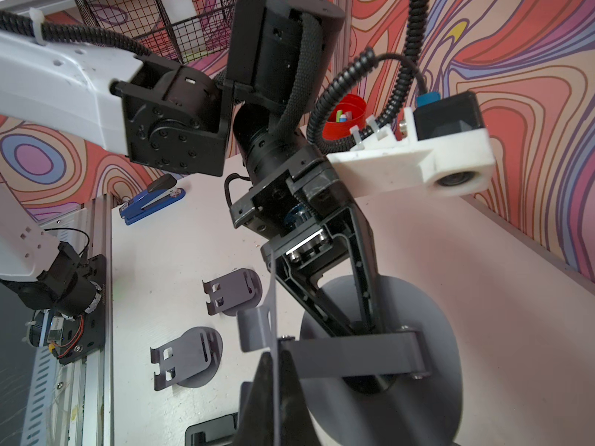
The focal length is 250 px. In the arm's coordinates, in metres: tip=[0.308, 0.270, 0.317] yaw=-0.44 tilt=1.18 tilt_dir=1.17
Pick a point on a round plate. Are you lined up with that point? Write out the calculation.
Round plate: at (408, 415)
Where the gripper would land if lowered straight down: (300, 429)
Gap right in the picture: about 0.057 m
Gap up in the picture: about -0.010 m, ignoring height (the point only appears above the landing spot because of the viewpoint)
Picture right, in the arm's axes = (cos(yaw), sin(yaw)) = (cos(-0.44), sin(-0.44)) = (0.905, -0.426)
Picture up, in the arm's axes = (-sin(yaw), cos(yaw)) = (0.426, 0.905)
Move = gap right * picture right + gap up * picture up = 0.057 * (0.905, -0.426) + (-0.010) * (0.426, 0.905) = (0.047, -0.033) m
Goal = tip + move = (0.308, 0.270) + (0.047, -0.033) = (0.355, 0.237) m
Distance to move = sqrt(0.047^2 + (-0.033)^2) = 0.057 m
Lined up (within 0.02 m)? 0.057 >= 0.02, so no
